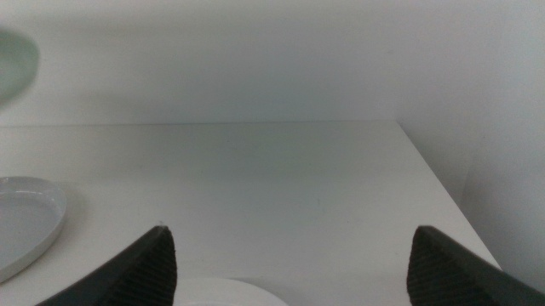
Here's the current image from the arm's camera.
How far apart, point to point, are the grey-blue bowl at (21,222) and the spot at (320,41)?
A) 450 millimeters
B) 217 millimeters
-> A) 450 millimeters
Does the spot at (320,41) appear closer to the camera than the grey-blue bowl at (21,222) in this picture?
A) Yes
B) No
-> B) No
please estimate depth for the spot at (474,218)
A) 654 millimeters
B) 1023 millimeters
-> A) 654 millimeters
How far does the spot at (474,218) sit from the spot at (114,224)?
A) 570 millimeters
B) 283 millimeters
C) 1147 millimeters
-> A) 570 millimeters
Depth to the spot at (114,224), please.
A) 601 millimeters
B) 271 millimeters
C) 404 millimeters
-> C) 404 millimeters
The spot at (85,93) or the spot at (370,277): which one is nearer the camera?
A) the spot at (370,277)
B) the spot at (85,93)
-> A) the spot at (370,277)
